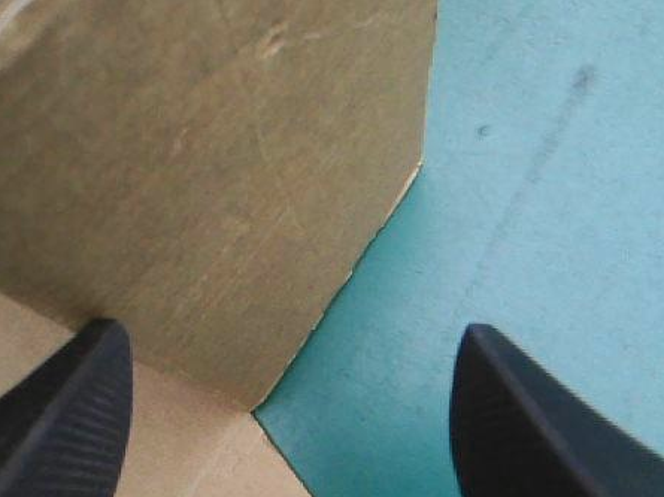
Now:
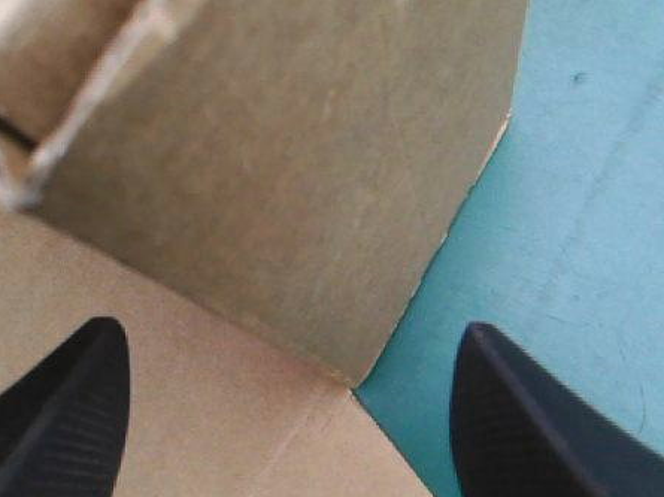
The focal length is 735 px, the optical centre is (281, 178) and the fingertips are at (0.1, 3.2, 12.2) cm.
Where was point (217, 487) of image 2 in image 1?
out of view
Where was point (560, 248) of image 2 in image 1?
[464, 291]
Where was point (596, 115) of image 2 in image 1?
[498, 166]
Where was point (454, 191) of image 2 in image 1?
[355, 231]
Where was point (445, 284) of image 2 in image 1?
[353, 323]
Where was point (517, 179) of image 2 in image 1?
[424, 225]
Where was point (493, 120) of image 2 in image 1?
[398, 167]
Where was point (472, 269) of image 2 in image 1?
[381, 310]
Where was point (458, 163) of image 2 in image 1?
[358, 204]
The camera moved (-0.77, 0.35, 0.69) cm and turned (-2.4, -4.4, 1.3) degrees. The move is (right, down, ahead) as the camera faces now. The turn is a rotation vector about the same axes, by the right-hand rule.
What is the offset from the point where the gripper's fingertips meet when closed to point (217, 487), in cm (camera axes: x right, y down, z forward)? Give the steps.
Match in image 1: out of view, so can't triangulate
Depth ≈ 22.9 cm
Right of the camera = (x − centre x) × depth / focal length = (217 − 281) × 22.9 / 735 = -2.0 cm
Down from the camera = (y − centre y) × depth / focal length = (487 − 178) × 22.9 / 735 = 9.6 cm
From the fingertips = (right, down, depth) − fingertips = (-2.0, 9.6, 22.9) − (0.1, 3.2, 12.2) = (-2.1, 6.4, 10.7) cm
Between the fingers? no
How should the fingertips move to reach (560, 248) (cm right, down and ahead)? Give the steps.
Match in image 1: (464, 291)
Lens distortion: small
Without the rotation = (464, 291) rotated by (2.4, 4.4, -1.3) degrees = (526, 257)
Shift in x = 526 − 560 = -34 px
Pixels from centre = 526 − 281 = 245 px
Depth = (focal length × move right − pixels from centre × move ahead) / shift = (735 × (-0.77) − 245 × 0.69) / (-34) = (-565.95 − 169.05) / (-34) = -735 / (-34) = 21.6 cm
Right of the camera = (x − centre x) × depth / focal length = (560 − 281) × 21.6 / 735 = 8.2 cm
Down from the camera = (y − centre y) × depth / focal length = (248 − 178) × 21.6 / 735 = 2.1 cm
From the fingertips = (right, down, depth) − fingertips = (8.2, 2.1, 21.6) − (0.1, 3.2, 12.2) = (8.1, -1.1, 9.4) cm
Between the fingers? no
